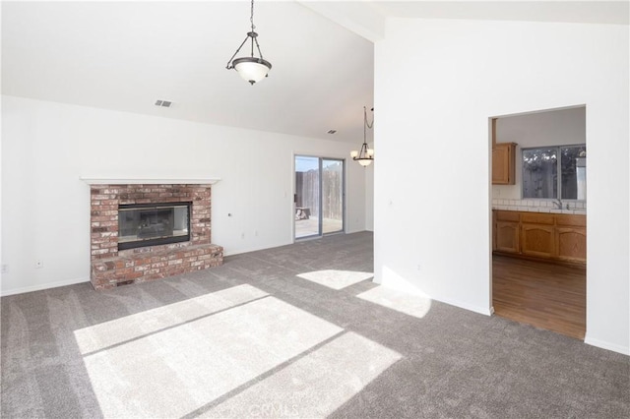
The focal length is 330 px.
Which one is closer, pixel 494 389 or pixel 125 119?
pixel 494 389

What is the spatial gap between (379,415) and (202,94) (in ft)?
15.7

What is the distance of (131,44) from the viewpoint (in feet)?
12.1

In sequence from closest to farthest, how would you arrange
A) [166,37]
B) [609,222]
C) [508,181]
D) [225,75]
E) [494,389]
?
[494,389] → [609,222] → [166,37] → [225,75] → [508,181]

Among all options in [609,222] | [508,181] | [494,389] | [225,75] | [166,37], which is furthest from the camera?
[508,181]

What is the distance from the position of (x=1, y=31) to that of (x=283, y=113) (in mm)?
3896

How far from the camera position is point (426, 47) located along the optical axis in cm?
387

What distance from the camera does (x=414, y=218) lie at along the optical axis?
4070 millimetres

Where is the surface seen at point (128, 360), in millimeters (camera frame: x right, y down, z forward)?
(-1472, 1192, 2568)

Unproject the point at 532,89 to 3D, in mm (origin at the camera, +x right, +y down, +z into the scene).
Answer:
(2067, -1148, 3100)

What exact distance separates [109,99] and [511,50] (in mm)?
5021

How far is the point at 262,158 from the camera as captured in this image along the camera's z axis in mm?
6879

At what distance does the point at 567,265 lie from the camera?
528 cm

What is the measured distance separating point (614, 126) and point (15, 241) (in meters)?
6.52

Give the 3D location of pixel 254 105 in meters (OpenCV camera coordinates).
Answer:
(-1.06, -1.81, 5.68)

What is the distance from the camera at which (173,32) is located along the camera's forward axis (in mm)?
3664

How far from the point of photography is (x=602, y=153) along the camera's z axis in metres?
2.70

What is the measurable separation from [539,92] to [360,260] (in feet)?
12.2

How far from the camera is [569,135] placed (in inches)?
220

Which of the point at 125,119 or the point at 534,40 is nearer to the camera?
the point at 534,40

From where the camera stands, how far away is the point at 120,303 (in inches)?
149

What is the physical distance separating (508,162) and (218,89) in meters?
5.26

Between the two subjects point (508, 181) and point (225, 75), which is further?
point (508, 181)
